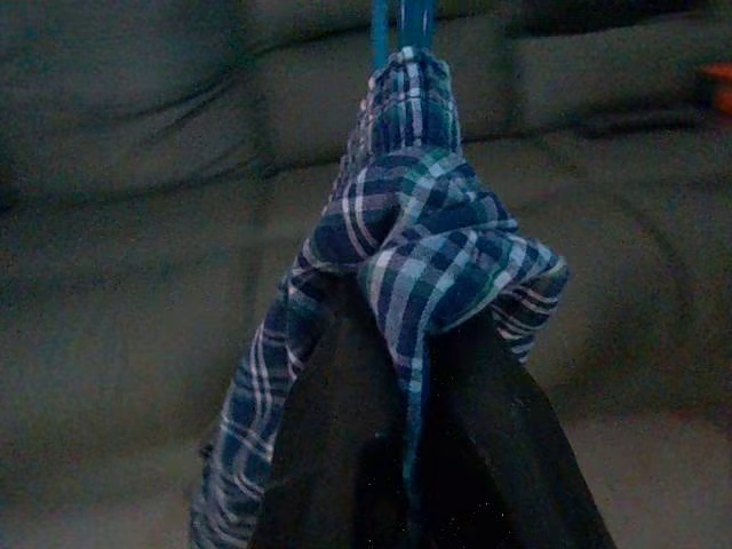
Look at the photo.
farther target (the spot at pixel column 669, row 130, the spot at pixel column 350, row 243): the spot at pixel column 669, row 130
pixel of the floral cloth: not found
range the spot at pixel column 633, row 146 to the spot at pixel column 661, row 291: 0.36 m
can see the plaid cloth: Y
